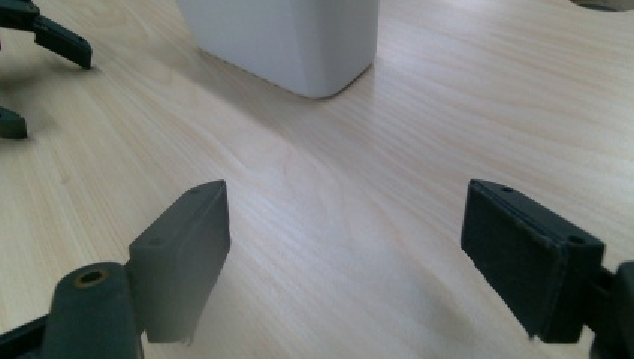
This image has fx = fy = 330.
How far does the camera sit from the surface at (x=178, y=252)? 2.6 inches
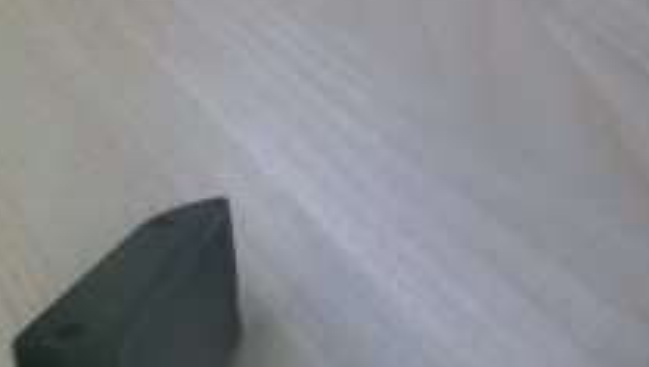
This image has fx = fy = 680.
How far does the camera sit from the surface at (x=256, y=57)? 5.3 inches
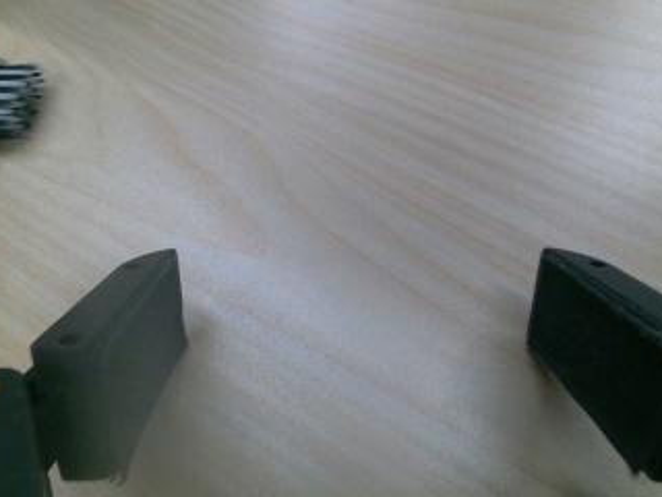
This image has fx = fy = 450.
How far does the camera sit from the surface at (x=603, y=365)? 2.9 inches
